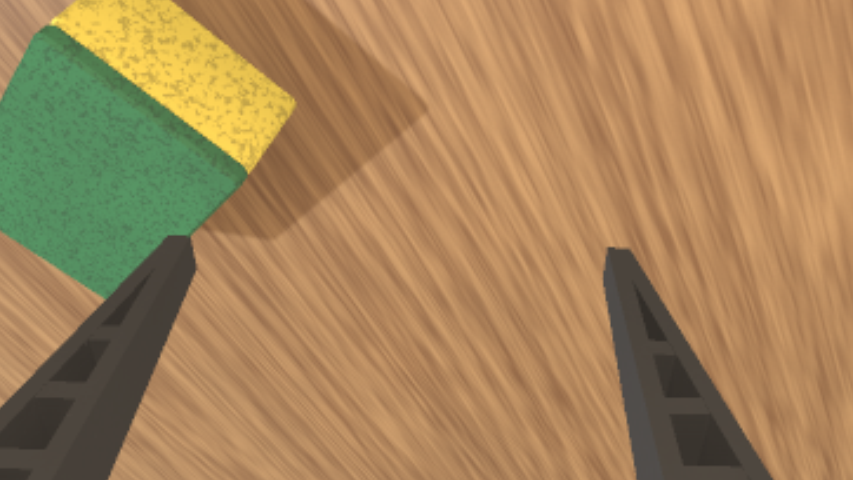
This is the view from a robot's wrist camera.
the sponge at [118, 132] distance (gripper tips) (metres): 0.114
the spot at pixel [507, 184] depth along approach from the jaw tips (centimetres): 9.7
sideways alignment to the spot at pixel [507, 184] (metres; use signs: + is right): +0.020
